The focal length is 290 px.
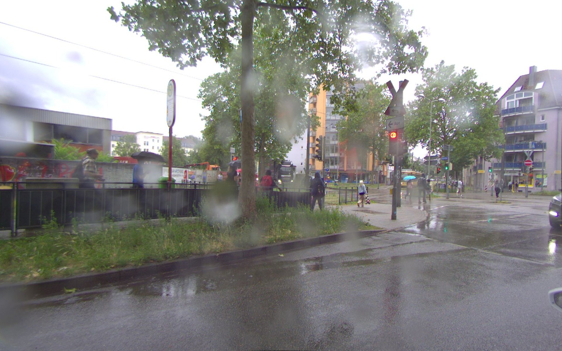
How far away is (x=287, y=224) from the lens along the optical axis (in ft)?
23.8

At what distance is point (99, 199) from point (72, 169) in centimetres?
103

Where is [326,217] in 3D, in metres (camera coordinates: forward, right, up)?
(8.77, 1.31, -1.16)

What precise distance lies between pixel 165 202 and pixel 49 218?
2.37 meters

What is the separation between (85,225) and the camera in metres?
5.52

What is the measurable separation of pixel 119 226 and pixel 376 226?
6585 millimetres

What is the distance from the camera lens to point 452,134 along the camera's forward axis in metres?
39.2

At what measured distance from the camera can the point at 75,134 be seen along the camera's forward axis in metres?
22.8

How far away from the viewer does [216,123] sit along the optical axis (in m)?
27.4

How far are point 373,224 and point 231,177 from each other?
465cm

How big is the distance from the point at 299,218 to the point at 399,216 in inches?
188

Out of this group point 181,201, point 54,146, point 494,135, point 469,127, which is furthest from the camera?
point 469,127

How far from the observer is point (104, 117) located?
20618 millimetres

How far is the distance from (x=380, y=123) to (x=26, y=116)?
809 inches

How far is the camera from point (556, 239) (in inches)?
358

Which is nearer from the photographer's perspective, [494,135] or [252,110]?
[252,110]

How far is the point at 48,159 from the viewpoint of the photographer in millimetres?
13773

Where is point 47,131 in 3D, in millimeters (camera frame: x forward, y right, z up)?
(18680, -15251, 2894)

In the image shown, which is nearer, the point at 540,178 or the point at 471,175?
the point at 540,178

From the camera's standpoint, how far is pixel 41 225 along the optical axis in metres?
4.65

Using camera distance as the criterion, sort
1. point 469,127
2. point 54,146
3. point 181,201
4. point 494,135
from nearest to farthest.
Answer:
point 181,201, point 54,146, point 494,135, point 469,127

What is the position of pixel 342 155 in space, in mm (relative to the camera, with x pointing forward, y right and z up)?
(67904, 14027, 4973)

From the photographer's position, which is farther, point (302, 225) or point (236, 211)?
point (302, 225)
